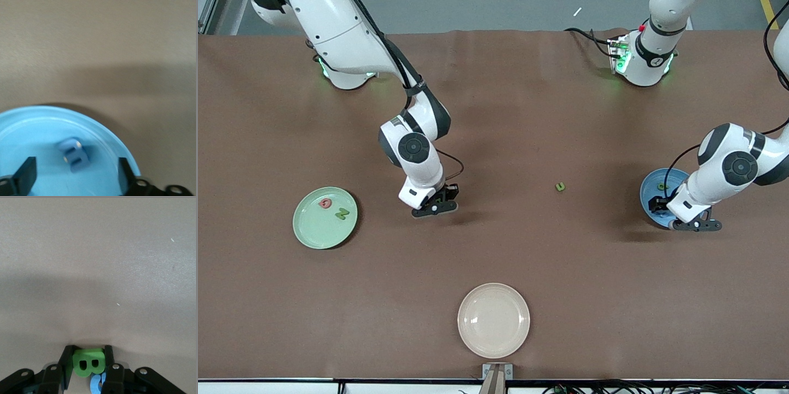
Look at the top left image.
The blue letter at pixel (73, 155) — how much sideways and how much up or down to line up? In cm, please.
left by 0.5 centimetres / up by 0.9 centimetres
